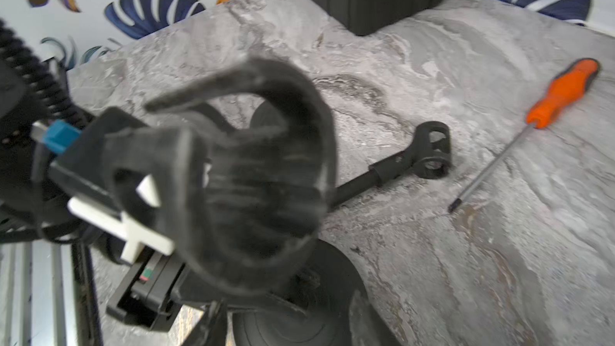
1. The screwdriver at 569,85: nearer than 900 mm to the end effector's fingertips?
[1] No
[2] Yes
[2] Yes
